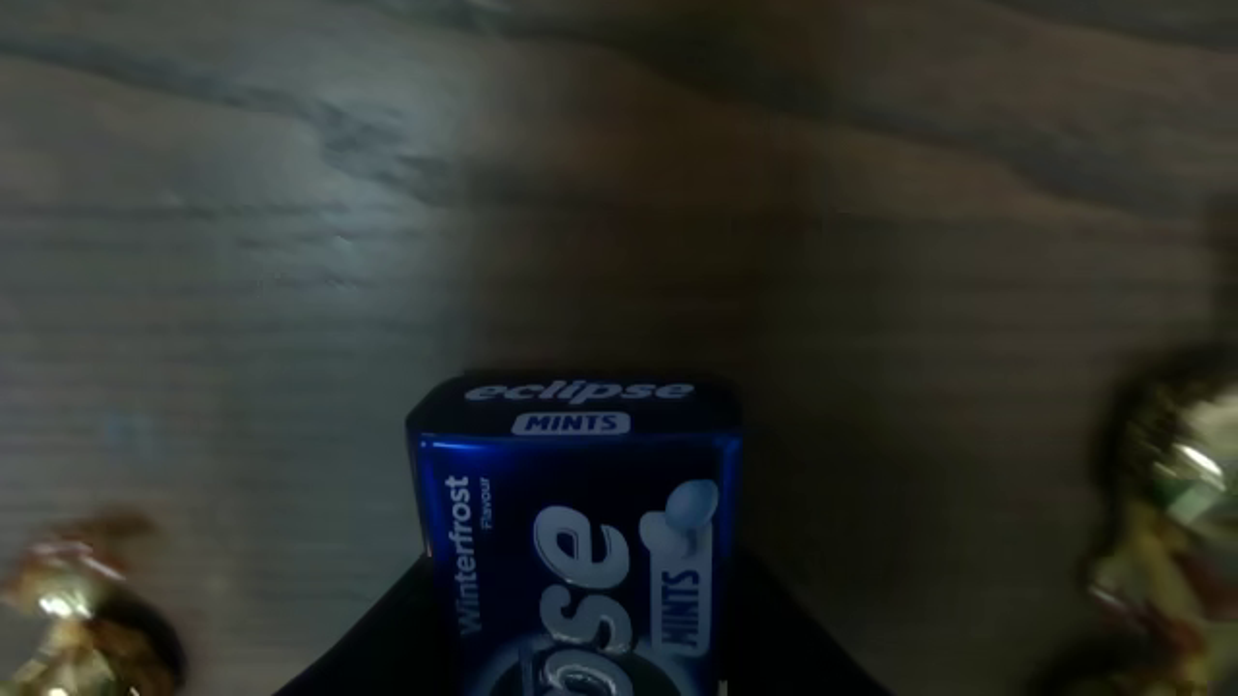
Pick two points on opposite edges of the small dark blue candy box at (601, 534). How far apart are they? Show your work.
True span ≈ 3.5 cm
Endpoints: (426, 534), (732, 534)
Apparent span = 732 − 426 = 306 px
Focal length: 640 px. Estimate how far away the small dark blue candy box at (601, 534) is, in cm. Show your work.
Distance from the camera = focal length × true span / apparent span = 640 × 3.5 / 306 = 7.3 cm
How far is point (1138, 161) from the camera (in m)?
0.087
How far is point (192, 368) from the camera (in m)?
0.094
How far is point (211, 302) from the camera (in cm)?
9.1
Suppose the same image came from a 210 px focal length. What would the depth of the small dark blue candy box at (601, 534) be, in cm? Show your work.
Distance from the camera = focal length × true span / apparent span = 210 × 3.5 / 306 = 2.4 cm
